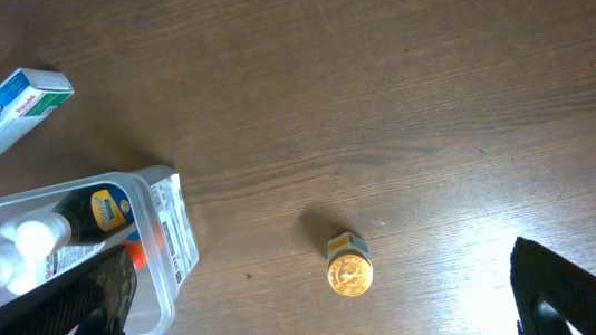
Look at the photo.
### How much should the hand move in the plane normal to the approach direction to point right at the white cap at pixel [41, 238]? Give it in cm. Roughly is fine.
19 cm left and 10 cm down

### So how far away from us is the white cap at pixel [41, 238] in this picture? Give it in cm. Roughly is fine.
26 cm

